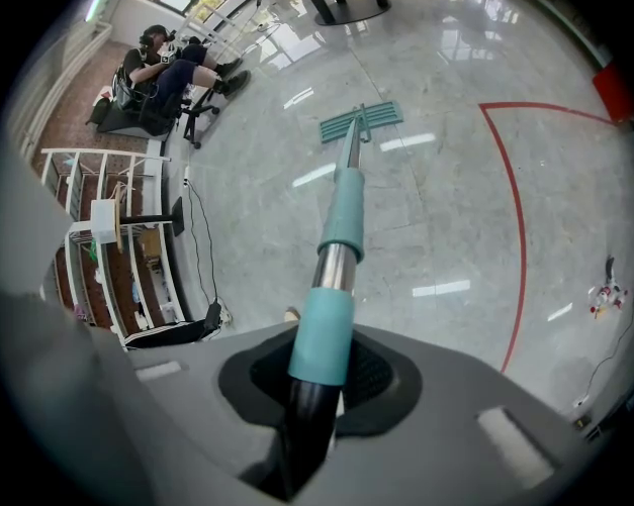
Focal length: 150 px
### Who's closer to the camera, the surface at column 357, row 173 or the surface at column 448, row 156? Reply in plain English.
For the surface at column 357, row 173 versus the surface at column 448, row 156, closer to the camera is the surface at column 357, row 173.

### Who's closer to the camera, the surface at column 429, row 141 or the surface at column 430, row 317? Reply in plain English.
For the surface at column 429, row 141 versus the surface at column 430, row 317, closer to the camera is the surface at column 429, row 141.

### Who's closer to the camera, the surface at column 381, row 149 or the surface at column 312, row 268? Reply in plain English.
For the surface at column 381, row 149 versus the surface at column 312, row 268, closer to the camera is the surface at column 381, row 149.

### At what distance from the camera does the surface at column 191, row 268 appear? Reply in plain English.
The z-distance from the camera to the surface at column 191, row 268 is 131.1 cm.

### Between the surface at column 381, row 149 and the surface at column 312, row 268, how far is it? Reply in plain English.
The actual distance between the surface at column 312, row 268 and the surface at column 381, row 149 is close to 53.3 cm.

### how far apart the surface at column 430, row 317 and the surface at column 191, row 268
Reply in plain English.
In the real scene, the surface at column 430, row 317 and the surface at column 191, row 268 are separated by 190.4 cm, point to point.

### For the log: distance between the surface at column 448, row 156 and the surface at column 357, row 173? Reply in plain English.
The straight-line distance between the surface at column 448, row 156 and the surface at column 357, row 173 is 49.4 cm.

